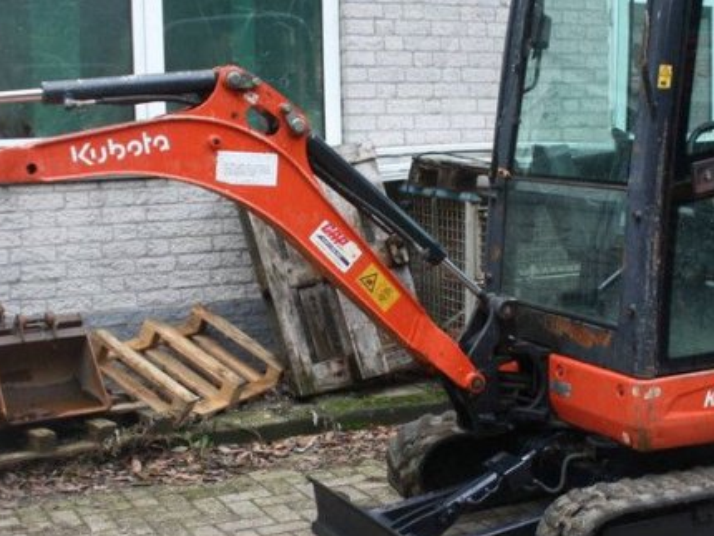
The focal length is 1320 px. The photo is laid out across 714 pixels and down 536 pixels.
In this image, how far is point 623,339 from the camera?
484 centimetres

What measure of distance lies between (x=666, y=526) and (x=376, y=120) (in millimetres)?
4303

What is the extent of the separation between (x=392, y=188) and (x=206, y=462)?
2.58 meters

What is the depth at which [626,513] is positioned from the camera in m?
4.74

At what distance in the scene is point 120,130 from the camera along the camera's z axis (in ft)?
14.7

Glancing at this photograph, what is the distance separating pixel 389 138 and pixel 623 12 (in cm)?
373

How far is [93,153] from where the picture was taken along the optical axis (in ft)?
14.6

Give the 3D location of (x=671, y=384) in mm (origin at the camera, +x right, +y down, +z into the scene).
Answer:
(1158, 428, 4805)

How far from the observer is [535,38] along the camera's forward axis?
18.0 feet

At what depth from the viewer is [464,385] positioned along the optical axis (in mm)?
5254

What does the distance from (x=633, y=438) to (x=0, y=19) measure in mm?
4632

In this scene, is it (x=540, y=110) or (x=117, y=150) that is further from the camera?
(x=540, y=110)

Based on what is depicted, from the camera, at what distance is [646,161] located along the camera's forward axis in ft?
15.5

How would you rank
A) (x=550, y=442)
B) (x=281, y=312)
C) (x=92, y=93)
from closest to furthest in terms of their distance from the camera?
(x=92, y=93)
(x=550, y=442)
(x=281, y=312)

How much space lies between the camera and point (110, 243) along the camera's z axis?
792cm

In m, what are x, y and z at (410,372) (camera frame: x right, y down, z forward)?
(0.32, 0.63, 7.90)

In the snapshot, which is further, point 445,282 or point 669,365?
point 445,282

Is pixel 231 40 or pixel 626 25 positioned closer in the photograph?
pixel 626 25

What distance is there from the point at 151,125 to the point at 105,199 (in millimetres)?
3444

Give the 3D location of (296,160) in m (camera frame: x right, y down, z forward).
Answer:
(-0.22, -0.39, 4.83)

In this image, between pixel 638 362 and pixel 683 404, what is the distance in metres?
0.24

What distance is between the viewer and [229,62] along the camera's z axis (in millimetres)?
8176

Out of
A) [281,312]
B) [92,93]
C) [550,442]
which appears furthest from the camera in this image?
[281,312]
